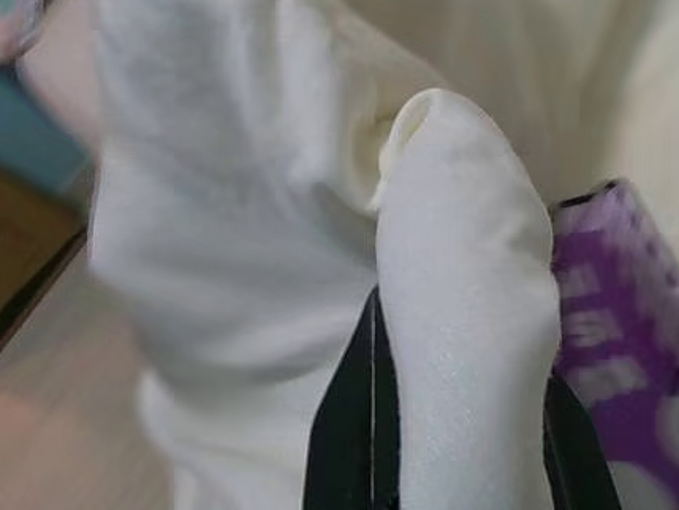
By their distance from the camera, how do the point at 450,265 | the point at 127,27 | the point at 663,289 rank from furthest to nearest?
1. the point at 663,289
2. the point at 127,27
3. the point at 450,265

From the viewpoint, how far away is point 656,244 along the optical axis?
182mm

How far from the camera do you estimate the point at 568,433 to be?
7.1cm

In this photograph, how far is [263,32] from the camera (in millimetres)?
105

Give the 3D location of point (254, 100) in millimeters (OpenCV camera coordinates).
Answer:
(-15, -27, 109)

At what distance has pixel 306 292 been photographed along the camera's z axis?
0.128 metres

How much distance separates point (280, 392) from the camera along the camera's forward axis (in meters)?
0.152

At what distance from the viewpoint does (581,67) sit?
8.62 inches

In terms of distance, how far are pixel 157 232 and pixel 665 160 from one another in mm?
152

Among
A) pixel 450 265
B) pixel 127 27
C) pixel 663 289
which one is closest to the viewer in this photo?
pixel 450 265

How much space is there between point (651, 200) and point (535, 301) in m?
0.143

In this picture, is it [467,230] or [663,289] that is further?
[663,289]

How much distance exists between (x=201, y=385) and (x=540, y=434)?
11.3cm

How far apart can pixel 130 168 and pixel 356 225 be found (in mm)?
60

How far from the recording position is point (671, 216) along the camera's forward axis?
0.183 meters

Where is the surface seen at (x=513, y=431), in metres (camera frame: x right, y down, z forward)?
(0.017, 0.017, 0.065)

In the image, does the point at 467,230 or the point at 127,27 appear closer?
the point at 467,230

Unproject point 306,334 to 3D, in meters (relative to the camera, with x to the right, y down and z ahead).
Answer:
(-0.007, 0.016, 0.135)

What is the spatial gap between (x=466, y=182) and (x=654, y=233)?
0.132 metres

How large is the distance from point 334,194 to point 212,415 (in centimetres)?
9.2

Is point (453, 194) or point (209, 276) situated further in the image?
point (209, 276)

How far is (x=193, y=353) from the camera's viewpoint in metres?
0.158

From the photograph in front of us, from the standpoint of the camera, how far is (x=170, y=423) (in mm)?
181
